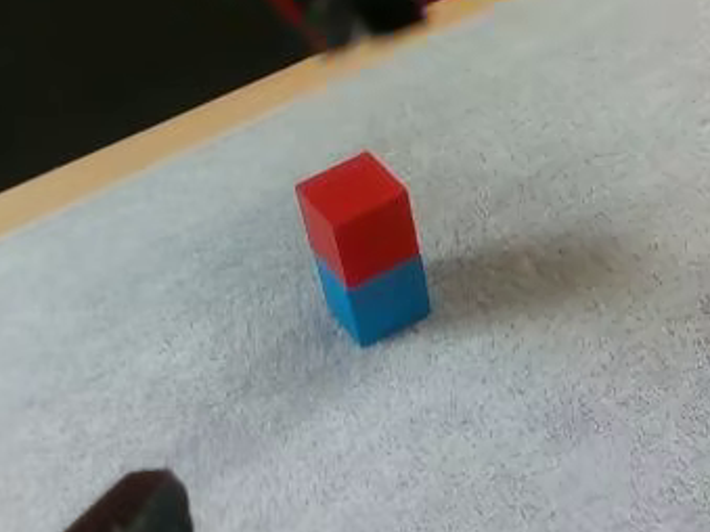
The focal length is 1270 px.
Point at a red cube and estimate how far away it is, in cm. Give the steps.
Location: (359, 214)
Edges: (333, 166), (384, 269)
Size in the image = √((384 - 333)² + (269 - 166)²) = 115 px
Real size ≈ 5.4 cm
Depth = focal length · real size / size in the image = 1270 · 5.4 / 115 = 59.6 cm
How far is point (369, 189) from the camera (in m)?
0.580
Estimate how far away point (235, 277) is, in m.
0.665
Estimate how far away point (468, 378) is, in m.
0.587
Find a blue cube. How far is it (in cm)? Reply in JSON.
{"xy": [380, 300], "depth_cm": 60.1}
